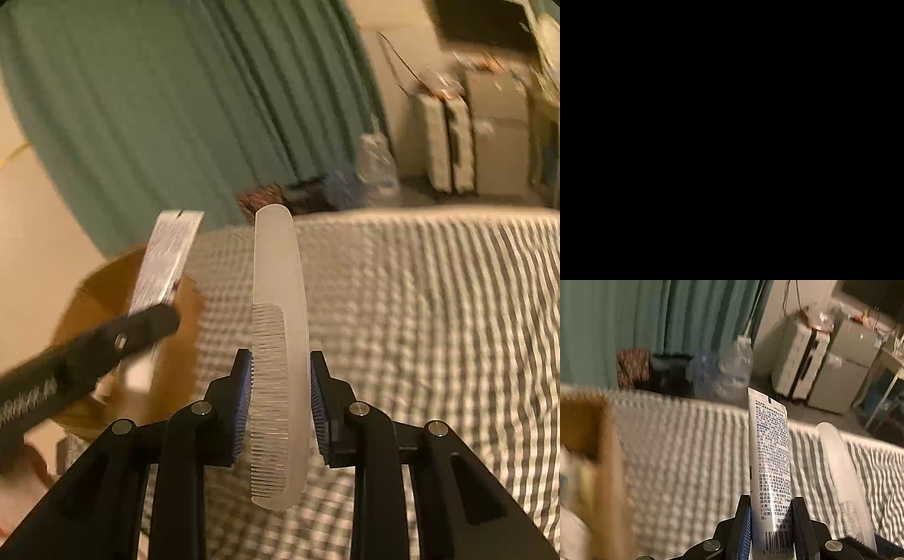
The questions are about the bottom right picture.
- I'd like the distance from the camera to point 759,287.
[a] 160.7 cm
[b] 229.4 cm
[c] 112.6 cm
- a
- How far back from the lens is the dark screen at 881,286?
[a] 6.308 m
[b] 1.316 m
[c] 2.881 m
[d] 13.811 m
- b
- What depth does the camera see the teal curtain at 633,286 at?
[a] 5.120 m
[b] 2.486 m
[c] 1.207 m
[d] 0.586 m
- c
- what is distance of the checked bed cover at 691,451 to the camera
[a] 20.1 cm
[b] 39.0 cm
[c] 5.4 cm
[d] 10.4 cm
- b
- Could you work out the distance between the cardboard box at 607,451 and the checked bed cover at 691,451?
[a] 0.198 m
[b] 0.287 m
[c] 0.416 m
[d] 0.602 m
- a
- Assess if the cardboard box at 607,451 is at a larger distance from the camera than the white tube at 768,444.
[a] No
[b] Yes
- b
